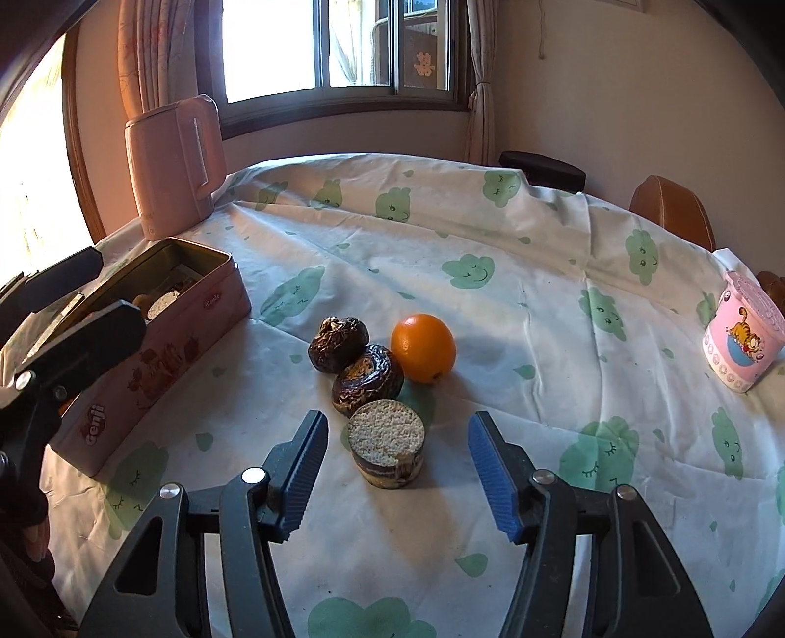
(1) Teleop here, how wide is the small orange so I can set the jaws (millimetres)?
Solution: roughly 32 millimetres
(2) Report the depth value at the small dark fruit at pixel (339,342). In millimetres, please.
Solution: roughly 156 millimetres
